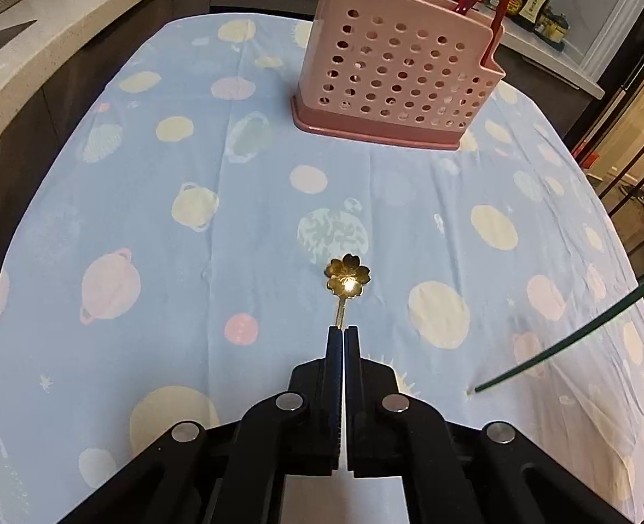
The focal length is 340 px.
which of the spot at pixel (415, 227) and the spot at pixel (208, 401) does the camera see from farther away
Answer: the spot at pixel (415, 227)
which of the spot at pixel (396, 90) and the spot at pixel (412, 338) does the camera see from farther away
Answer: the spot at pixel (396, 90)
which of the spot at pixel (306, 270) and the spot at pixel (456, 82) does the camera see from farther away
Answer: the spot at pixel (456, 82)
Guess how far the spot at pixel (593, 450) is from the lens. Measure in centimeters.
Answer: 17.9 centimeters
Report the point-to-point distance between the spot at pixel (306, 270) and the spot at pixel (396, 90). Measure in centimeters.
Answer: 17.6 centimeters
